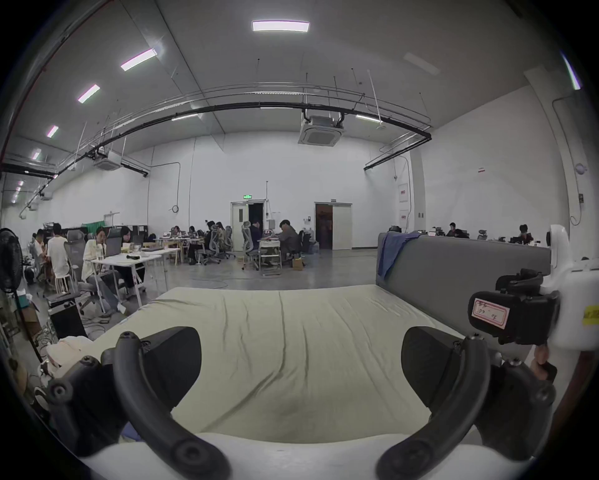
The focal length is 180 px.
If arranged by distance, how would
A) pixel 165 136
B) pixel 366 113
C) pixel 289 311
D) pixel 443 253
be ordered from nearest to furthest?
pixel 443 253
pixel 289 311
pixel 366 113
pixel 165 136

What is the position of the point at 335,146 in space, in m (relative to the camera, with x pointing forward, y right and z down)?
(7.375, 1.645, -4.319)

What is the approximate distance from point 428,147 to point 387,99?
3.56m

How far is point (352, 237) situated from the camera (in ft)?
25.62

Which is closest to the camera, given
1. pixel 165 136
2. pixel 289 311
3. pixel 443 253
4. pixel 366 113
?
pixel 443 253

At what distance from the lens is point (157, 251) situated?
191.1cm

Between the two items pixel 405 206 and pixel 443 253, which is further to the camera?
pixel 405 206

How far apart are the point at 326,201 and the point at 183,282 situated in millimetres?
6241

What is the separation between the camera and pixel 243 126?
630.4 cm

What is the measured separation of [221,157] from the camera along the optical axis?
6798mm

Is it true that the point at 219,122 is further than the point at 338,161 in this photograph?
No

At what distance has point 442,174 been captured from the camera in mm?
5476

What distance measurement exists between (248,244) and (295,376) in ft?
12.75

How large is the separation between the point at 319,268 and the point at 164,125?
26.517ft

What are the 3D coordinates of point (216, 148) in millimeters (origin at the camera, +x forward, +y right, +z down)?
(6722, -3751, -4129)

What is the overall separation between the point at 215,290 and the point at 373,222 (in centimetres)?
780.1

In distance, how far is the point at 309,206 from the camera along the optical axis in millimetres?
7467

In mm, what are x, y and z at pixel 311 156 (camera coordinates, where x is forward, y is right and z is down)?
(7286, 516, -3724)

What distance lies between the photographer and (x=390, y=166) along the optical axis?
775.8cm

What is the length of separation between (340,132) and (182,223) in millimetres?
7145

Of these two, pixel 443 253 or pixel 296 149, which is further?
pixel 296 149

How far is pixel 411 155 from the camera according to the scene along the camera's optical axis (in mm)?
6476

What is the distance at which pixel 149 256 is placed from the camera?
5.025ft
